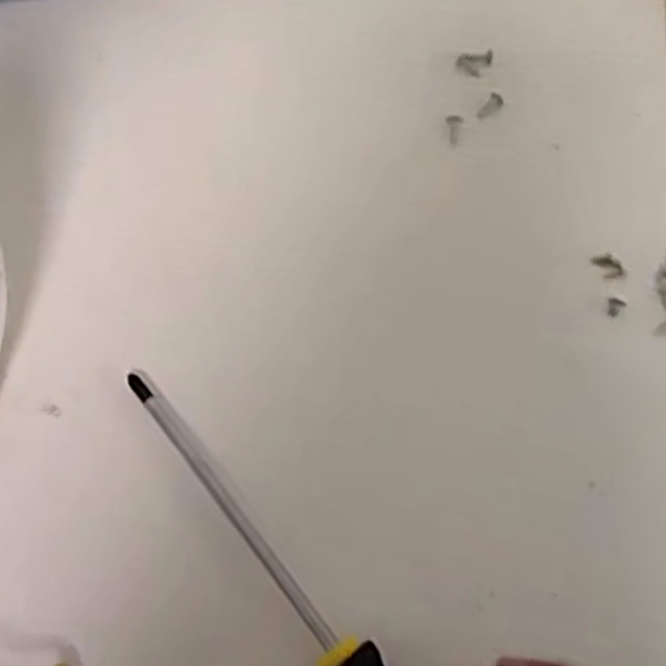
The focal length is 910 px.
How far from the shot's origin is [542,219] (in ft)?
1.296

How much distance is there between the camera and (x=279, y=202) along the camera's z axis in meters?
0.381

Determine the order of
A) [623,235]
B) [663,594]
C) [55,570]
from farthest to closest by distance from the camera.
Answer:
1. [623,235]
2. [663,594]
3. [55,570]

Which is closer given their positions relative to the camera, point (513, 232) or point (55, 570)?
point (55, 570)

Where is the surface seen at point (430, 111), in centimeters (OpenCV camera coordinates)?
(4.2, -9.8, 40.4)

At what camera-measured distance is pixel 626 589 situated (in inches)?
14.28

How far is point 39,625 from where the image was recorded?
1.050 feet

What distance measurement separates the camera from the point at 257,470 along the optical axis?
366 mm

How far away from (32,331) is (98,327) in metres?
0.026

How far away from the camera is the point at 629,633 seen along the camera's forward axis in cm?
35.9

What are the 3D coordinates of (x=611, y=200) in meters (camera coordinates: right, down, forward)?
(0.117, -0.057, 0.403)

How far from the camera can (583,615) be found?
0.363m

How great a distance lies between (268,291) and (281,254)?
17 millimetres

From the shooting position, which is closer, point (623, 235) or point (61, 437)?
point (61, 437)

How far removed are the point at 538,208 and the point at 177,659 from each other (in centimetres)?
23.2

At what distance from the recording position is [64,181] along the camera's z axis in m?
0.369

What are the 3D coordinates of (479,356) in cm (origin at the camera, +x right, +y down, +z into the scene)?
(5.9, 0.9, 38.2)

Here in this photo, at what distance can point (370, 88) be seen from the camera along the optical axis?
15.74 inches

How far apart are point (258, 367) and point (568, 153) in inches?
6.47

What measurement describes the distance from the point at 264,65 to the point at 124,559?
21.3 cm

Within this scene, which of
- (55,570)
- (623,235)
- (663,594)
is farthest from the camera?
(623,235)

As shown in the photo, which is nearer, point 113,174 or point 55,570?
point 55,570
